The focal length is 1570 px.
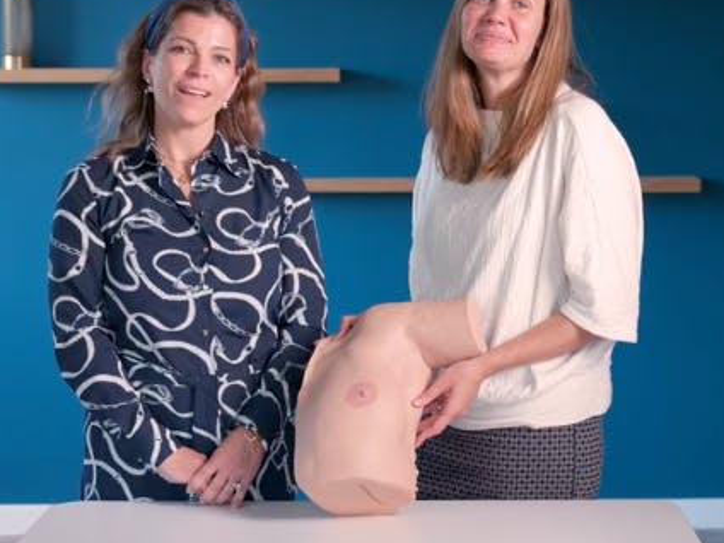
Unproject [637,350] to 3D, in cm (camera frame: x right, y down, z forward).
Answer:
(79, 23, 450)

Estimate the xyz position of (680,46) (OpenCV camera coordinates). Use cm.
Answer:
(90, -64, 444)

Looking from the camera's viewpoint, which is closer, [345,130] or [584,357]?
[584,357]

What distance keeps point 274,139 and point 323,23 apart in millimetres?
358

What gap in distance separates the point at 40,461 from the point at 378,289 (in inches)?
43.4

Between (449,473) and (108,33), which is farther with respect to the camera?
(108,33)

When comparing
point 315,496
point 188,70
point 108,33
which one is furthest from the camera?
point 108,33

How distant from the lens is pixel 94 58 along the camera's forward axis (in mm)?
4485

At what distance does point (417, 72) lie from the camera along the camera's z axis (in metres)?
4.46

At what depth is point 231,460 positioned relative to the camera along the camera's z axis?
2036mm

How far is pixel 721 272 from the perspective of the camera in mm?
4495

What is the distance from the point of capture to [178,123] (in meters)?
2.19

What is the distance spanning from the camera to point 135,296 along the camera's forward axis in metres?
2.11

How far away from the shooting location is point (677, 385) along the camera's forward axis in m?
4.52

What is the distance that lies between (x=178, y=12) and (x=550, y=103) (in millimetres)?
533

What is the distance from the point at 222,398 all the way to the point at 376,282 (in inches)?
95.5

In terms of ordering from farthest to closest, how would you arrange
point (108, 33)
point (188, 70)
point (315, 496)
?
point (108, 33), point (188, 70), point (315, 496)

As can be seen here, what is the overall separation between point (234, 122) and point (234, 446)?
0.51 meters

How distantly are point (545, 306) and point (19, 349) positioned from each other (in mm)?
2751

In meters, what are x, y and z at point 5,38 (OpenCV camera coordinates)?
(-0.99, -0.65, 4.37)

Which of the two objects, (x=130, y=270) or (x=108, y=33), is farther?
(x=108, y=33)

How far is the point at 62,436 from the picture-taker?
4563 mm

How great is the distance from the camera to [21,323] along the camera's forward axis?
14.9ft
